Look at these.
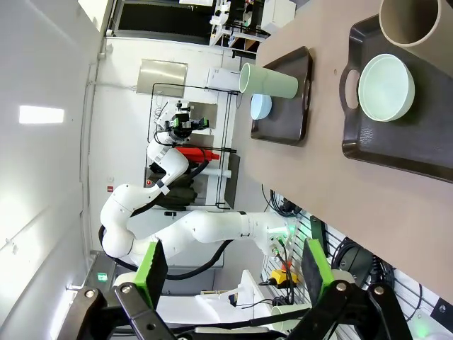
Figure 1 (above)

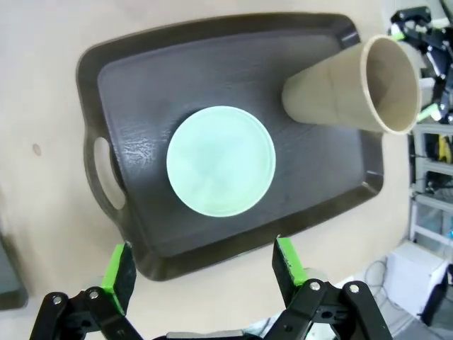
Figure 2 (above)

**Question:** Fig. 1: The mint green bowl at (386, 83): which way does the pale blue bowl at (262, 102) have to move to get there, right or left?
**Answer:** Right

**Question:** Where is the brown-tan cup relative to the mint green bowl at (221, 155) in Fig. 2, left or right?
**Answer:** Right

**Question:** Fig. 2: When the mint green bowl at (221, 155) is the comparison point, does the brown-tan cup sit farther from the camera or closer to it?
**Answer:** Closer

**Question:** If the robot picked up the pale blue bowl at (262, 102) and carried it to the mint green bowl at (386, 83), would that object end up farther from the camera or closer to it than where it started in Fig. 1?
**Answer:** Closer

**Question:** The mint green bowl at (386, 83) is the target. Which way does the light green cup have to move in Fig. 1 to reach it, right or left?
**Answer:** Right

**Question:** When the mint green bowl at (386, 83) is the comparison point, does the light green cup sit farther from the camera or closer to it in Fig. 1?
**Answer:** Farther

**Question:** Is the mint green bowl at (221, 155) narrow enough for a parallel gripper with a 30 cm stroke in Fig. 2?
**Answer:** Yes

